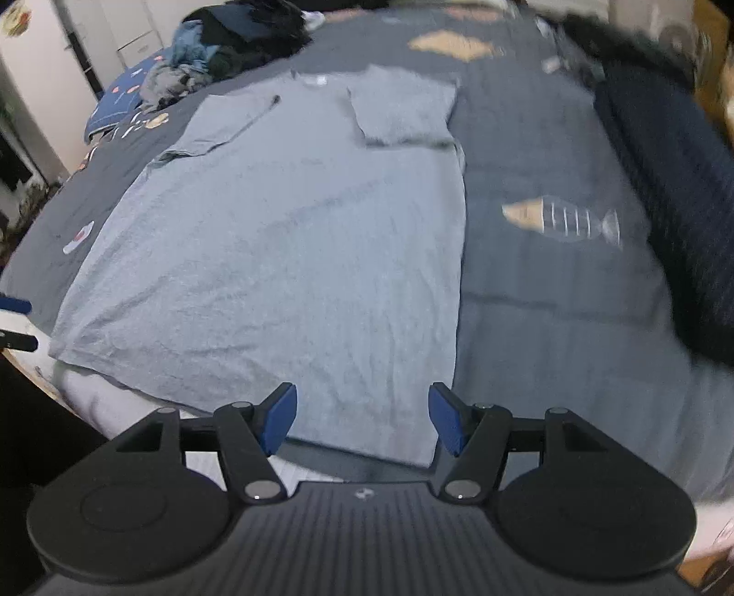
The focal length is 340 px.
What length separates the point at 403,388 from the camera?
240 mm

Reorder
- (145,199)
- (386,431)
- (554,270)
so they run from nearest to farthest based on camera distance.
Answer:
(386,431) < (554,270) < (145,199)

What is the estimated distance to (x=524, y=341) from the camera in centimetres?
24.5

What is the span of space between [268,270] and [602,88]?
641mm

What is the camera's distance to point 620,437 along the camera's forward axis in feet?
0.621

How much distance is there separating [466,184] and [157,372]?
0.376 m

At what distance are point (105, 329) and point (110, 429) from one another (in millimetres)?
112

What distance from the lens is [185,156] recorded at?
0.472 metres

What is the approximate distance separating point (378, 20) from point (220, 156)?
89.6cm

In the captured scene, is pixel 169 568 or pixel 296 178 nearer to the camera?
pixel 169 568

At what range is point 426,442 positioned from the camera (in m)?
0.217

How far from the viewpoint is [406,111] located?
0.443 metres

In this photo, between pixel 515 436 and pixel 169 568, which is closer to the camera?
pixel 169 568

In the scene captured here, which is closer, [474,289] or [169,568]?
[169,568]

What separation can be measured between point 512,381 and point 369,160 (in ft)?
0.980

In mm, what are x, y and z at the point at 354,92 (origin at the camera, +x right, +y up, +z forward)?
(-15, 365, 493)

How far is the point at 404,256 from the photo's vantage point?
0.302 metres

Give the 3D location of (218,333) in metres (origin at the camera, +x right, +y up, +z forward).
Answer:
(-0.128, -0.021, 0.283)

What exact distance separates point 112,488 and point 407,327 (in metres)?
0.234

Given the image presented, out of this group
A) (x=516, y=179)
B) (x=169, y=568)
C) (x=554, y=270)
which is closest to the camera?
(x=169, y=568)

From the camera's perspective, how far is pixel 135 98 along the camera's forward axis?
0.875 meters

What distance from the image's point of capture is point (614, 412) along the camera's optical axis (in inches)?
7.88

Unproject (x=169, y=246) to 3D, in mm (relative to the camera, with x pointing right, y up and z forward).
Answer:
(-230, 75, 355)
